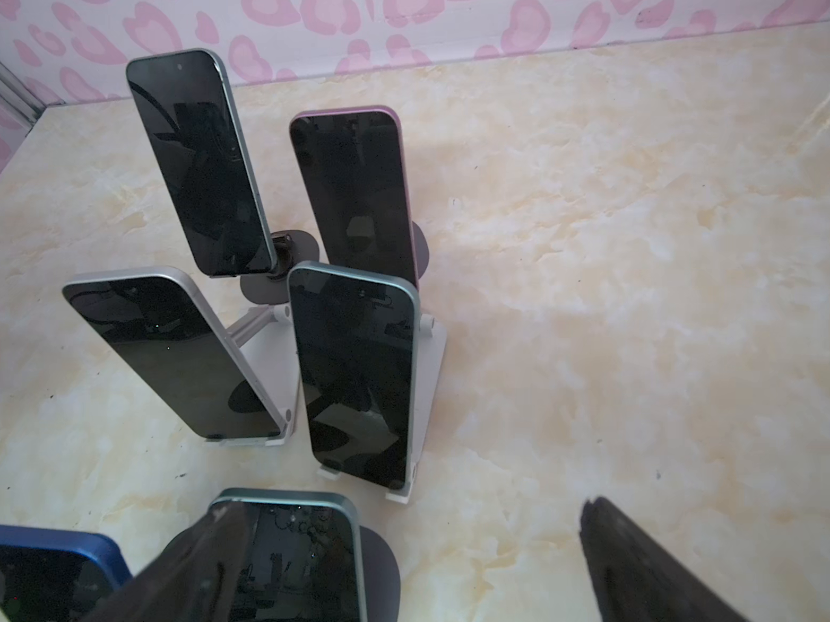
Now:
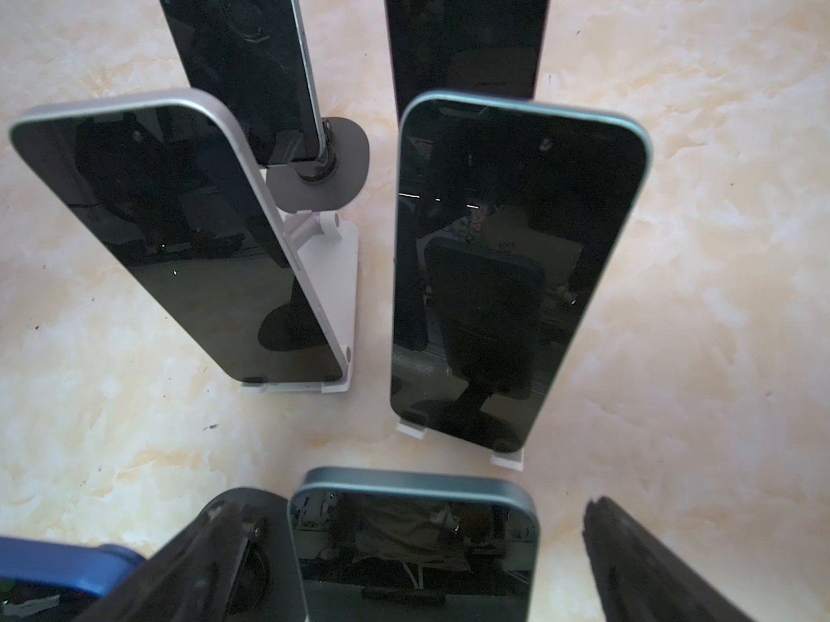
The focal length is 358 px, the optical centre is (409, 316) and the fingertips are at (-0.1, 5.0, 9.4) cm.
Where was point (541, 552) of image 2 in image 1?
[426, 571]
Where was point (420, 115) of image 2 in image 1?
[298, 275]
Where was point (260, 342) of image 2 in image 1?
[229, 406]
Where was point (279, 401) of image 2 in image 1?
[235, 453]
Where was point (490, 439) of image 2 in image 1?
[387, 480]
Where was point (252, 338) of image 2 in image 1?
[223, 402]
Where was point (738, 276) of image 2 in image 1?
[581, 351]
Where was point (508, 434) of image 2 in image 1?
[400, 475]
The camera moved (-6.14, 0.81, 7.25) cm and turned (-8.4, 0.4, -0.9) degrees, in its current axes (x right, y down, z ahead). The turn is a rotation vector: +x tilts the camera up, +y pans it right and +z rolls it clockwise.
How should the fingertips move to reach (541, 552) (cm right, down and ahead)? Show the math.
Match in image 1: (426, 571)
Lens distortion: small
Without the rotation = (426, 571) rotated by (8.4, -0.4, 0.9) degrees = (419, 499)
Shift in x = 419 - 541 = -122 px
Pixels from centre = 419 - 409 = 10 px
Depth = (focal length * move right - pixels from centre * move ahead) / shift = (358 * (-6.14) - 10 * 7.25) / (-122) = (-2198.12 - 72.5) / (-122) = -2270.62 / (-122) = 18.6 cm
Right of the camera ~ 6.8 cm
Down from the camera ~ 11.5 cm
From the fingertips = (right, down, depth) - fingertips = (6.8, 11.5, 18.6) - (-0.1, 5.0, 9.4) = (6.9, 6.5, 9.2) cm
Would the fingertips close on that exact spot? no
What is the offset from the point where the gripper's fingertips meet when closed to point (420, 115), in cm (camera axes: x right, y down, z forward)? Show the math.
Match in image 1: (298, 275)
Lens distortion: small
Without the rotation = (298, 275) rotated by (8.4, -0.4, 0.9) degrees = (293, 219)
Shift in x = 293 - 420 = -127 px
Pixels from centre = 293 - 409 = -116 px
Depth = (focal length * move right - pixels from centre * move ahead) / shift = (358 * (-6.14) - (-116) * 7.25) / (-127) = (-2198.12 - (-841)) / (-127) = -1357.12 / (-127) = 10.7 cm
Right of the camera ~ 0.3 cm
Down from the camera ~ -5.6 cm
From the fingertips = (right, down, depth) - fingertips = (0.3, -5.6, 10.7) - (-0.1, 5.0, 9.4) = (0.4, -10.6, 1.3) cm
Would the fingertips close on that exact spot? no
